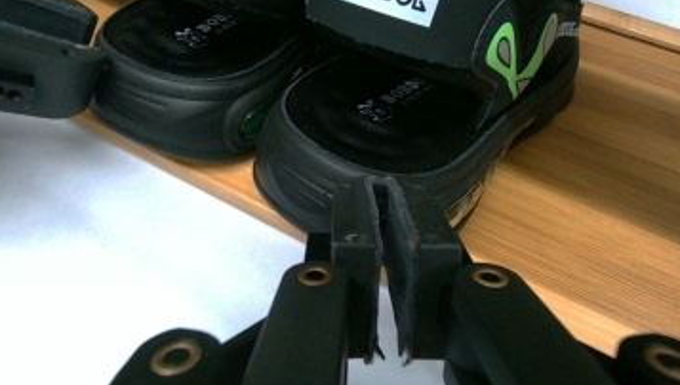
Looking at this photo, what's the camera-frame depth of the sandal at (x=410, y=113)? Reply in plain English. The sandal at (x=410, y=113) lies at roughly 4.5 inches from the camera.
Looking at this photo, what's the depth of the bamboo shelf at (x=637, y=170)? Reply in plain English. The bamboo shelf at (x=637, y=170) lies at roughly 6.8 inches from the camera.
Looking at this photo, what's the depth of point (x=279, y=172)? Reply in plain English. Point (x=279, y=172) lies at roughly 4.2 inches from the camera.
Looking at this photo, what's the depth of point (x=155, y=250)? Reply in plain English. Point (x=155, y=250) lies at roughly 5.5 inches from the camera.
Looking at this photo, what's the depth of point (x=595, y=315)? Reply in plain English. Point (x=595, y=315) lies at roughly 5.1 inches from the camera.
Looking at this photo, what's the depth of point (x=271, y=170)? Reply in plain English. Point (x=271, y=170) lies at roughly 4.3 inches from the camera.
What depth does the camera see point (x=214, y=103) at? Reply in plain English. The depth of point (x=214, y=103) is 5.3 inches.
